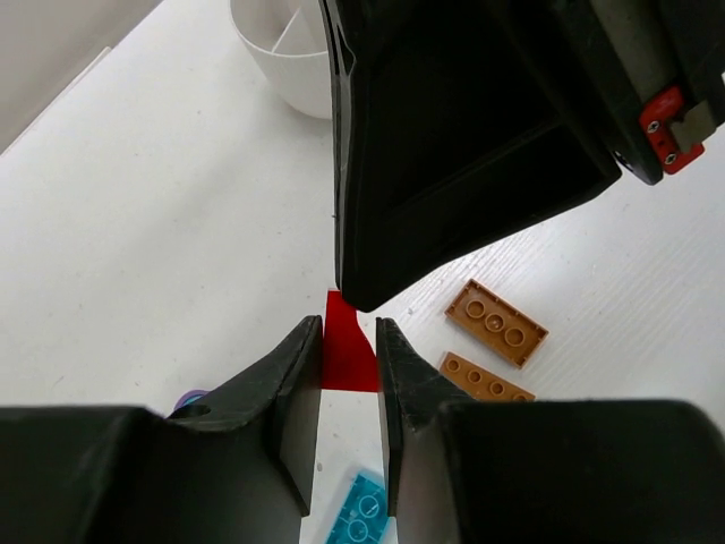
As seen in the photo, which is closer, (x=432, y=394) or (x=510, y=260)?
(x=432, y=394)

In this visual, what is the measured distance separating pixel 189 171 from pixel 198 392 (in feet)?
0.676

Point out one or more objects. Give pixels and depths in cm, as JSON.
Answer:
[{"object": "red brick", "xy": [350, 364], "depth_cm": 14.3}]

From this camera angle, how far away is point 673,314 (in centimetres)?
28.9

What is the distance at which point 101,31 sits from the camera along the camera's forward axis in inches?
20.23

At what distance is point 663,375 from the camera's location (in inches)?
11.06

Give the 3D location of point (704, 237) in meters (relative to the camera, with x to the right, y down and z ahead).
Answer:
(0.229, -0.028, 0.297)

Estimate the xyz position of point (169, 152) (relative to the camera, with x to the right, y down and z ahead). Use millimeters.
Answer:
(-192, -123, 431)

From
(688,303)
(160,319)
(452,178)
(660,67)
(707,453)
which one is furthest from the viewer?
(160,319)

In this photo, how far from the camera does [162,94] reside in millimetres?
456

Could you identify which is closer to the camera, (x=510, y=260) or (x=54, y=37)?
(x=510, y=260)

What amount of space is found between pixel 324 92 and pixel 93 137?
0.935 ft

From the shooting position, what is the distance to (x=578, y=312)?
0.303m

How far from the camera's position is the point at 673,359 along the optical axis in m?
0.282

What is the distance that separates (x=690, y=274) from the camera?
29.3 cm

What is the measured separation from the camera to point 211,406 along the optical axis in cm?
7.6

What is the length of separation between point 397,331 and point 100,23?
0.588 m

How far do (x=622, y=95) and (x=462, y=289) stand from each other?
24.3 cm
